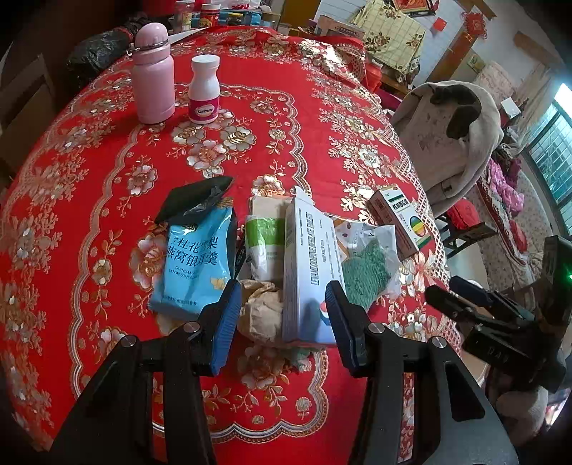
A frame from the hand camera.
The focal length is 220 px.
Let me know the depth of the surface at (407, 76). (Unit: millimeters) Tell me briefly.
Close to 1997 mm.
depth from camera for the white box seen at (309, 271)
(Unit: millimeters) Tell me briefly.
Maybe 141 mm.
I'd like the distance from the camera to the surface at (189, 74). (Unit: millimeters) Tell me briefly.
About 377 mm.
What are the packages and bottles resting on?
A table with a red cloth
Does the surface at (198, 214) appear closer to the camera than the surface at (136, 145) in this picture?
Yes.
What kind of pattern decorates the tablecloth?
Flowers and leafy vines
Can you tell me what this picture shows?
A black robotic gripper reaches toward a pile of packets, a box and crumpled wrappings on a cloth-covered table, with two bottles standing farther back.
